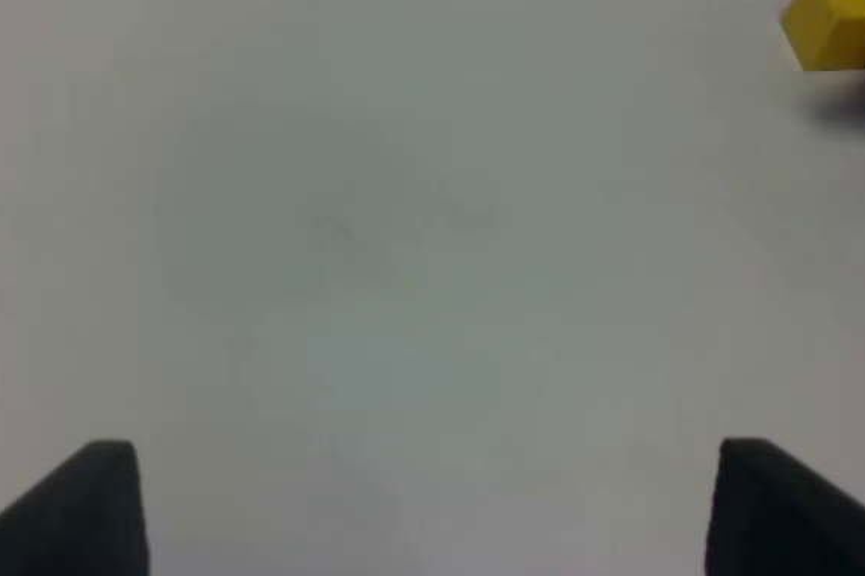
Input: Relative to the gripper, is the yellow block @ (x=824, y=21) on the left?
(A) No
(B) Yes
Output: (A)
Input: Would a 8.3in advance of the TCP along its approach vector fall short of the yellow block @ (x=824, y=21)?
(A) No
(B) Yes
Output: (B)
